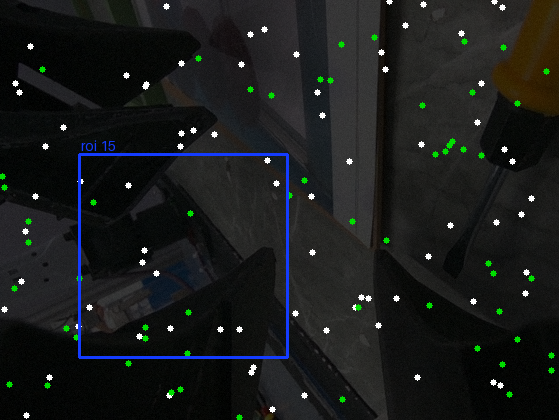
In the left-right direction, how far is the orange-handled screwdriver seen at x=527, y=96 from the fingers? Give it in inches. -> 1.6 inches to the right
